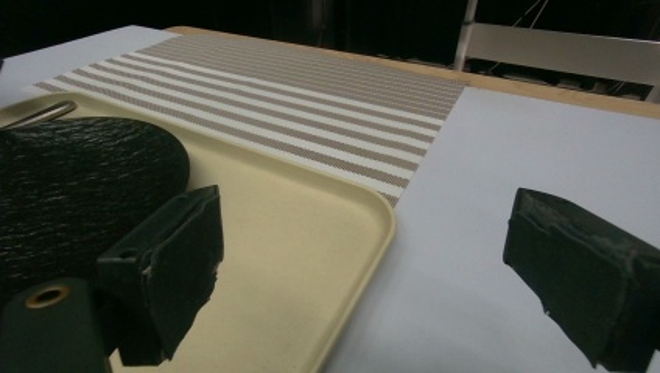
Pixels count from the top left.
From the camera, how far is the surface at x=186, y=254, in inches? About 2.9in.
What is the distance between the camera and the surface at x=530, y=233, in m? About 0.079m.
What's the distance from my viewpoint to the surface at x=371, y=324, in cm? About 16.2cm.
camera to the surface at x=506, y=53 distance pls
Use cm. About 149.6cm.
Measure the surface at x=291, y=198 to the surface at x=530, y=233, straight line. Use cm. About 16.7cm.
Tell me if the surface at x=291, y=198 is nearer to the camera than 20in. Yes.
